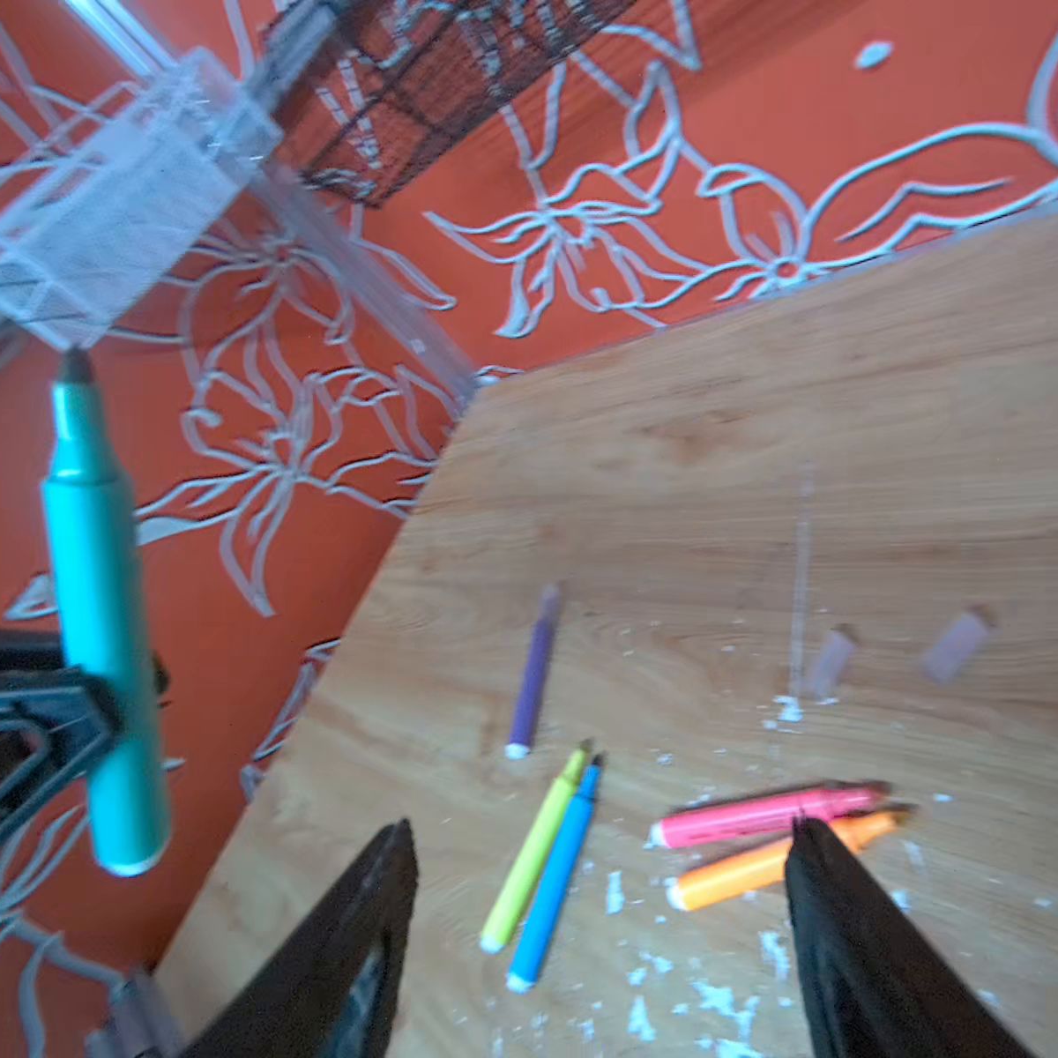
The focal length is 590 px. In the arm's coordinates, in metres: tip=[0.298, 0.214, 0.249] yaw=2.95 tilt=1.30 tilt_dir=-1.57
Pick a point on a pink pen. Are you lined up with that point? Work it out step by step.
Pink pen: at (755, 817)
Where the gripper would land if it went straight down: (936, 1008)
Offset right in the image: about -0.057 m
Offset up in the image: about 0.075 m
Image right, in the arm's axes = (cos(yaw), sin(yaw)) = (cos(2.95), sin(2.95)) = (-0.982, 0.190)
Image up, in the arm's axes = (-sin(yaw), cos(yaw)) = (-0.190, -0.982)
Move = offset right * image right + offset up * image up = -0.057 * (-0.982, 0.190) + 0.075 * (-0.190, -0.982) = (0.042, -0.084) m
Goal = tip + move = (0.298, 0.214) + (0.042, -0.084) = (0.340, 0.130) m
Length of the move = sqrt(0.042^2 + (-0.084)^2) = 0.094 m
Lined up (within 0.02 m)? 0.094 >= 0.02, so no
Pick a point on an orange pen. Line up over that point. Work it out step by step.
Orange pen: at (755, 868)
Where the gripper would land if it went straight down: (936, 1008)
Offset right in the image: about -0.062 m
Offset up in the image: about 0.054 m
Image right, in the arm's axes = (cos(yaw), sin(yaw)) = (cos(2.95), sin(2.95)) = (-0.982, 0.190)
Image up, in the arm's axes = (-sin(yaw), cos(yaw)) = (-0.190, -0.982)
Move = offset right * image right + offset up * image up = -0.062 * (-0.982, 0.190) + 0.054 * (-0.190, -0.982) = (0.051, -0.065) m
Goal = tip + move = (0.298, 0.214) + (0.051, -0.065) = (0.349, 0.149) m
Length of the move = sqrt(0.051^2 + (-0.065)^2) = 0.083 m
Lined up before moving (within 0.02 m)? 0.083 >= 0.02, so no
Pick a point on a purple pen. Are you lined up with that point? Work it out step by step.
Purple pen: at (525, 721)
Where the gripper would land if it went straight down: (936, 1008)
Offset right in the image: about -0.225 m
Offset up in the image: about 0.173 m
Image right, in the arm's axes = (cos(yaw), sin(yaw)) = (cos(2.95), sin(2.95)) = (-0.982, 0.190)
Image up, in the arm's axes = (-sin(yaw), cos(yaw)) = (-0.190, -0.982)
Move = offset right * image right + offset up * image up = -0.225 * (-0.982, 0.190) + 0.173 * (-0.190, -0.982) = (0.188, -0.213) m
Goal = tip + move = (0.298, 0.214) + (0.188, -0.213) = (0.486, 0.001) m
Length of the move = sqrt(0.188^2 + (-0.213)^2) = 0.284 m
Lined up (within 0.02 m)? 0.284 >= 0.02, so no
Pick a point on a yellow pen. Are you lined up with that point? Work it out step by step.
Yellow pen: at (537, 846)
Where the gripper would land if it went straight down: (936, 1008)
Offset right in the image: about -0.204 m
Offset up in the image: about 0.089 m
Image right, in the arm's axes = (cos(yaw), sin(yaw)) = (cos(2.95), sin(2.95)) = (-0.982, 0.190)
Image up, in the arm's axes = (-sin(yaw), cos(yaw)) = (-0.190, -0.982)
Move = offset right * image right + offset up * image up = -0.204 * (-0.982, 0.190) + 0.089 * (-0.190, -0.982) = (0.183, -0.126) m
Goal = tip + move = (0.298, 0.214) + (0.183, -0.126) = (0.481, 0.088) m
Length of the move = sqrt(0.183^2 + (-0.126)^2) = 0.222 m
Lined up (within 0.02 m)? 0.222 >= 0.02, so no
